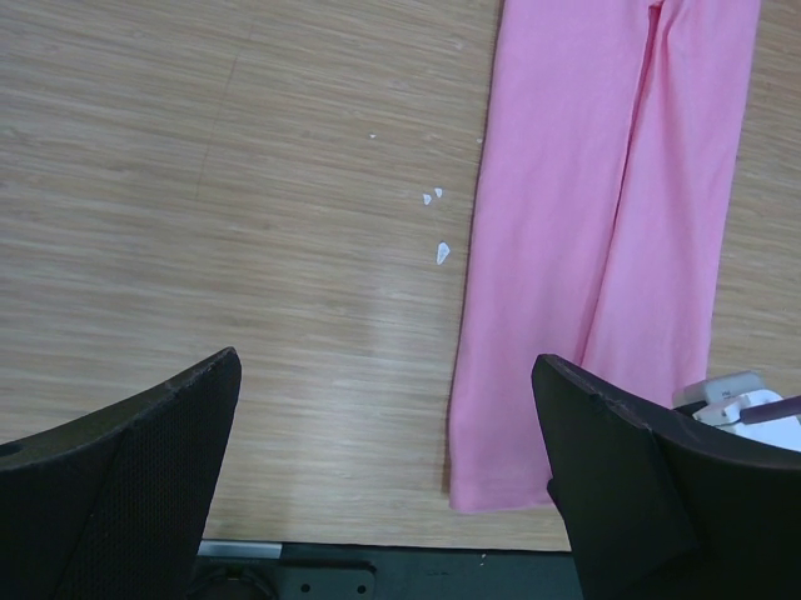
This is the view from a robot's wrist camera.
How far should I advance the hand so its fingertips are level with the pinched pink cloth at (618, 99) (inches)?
About 11.5 inches.
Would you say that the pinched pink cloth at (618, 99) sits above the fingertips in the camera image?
Yes.
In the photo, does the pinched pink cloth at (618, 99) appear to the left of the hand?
No.
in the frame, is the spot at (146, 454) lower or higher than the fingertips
Lower.
